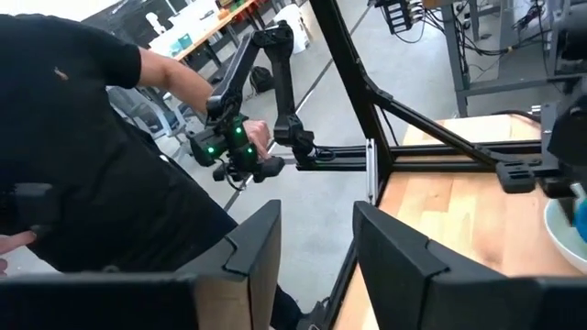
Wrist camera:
Where along the depth axis is point (263,110), counting from the camera?
=> about 12.1 feet
Roughly how far is point (413,234) from point (559,248) in the actual scene?
=> about 1.6 feet
Which one is closer up, point (440,41) or point (559,248)?
=> point (559,248)
Out of point (443,89) and point (413,234), which one is the farther away?
=> point (443,89)
Looking at this photo, what's the depth of point (327,211)?
=> about 6.5 feet
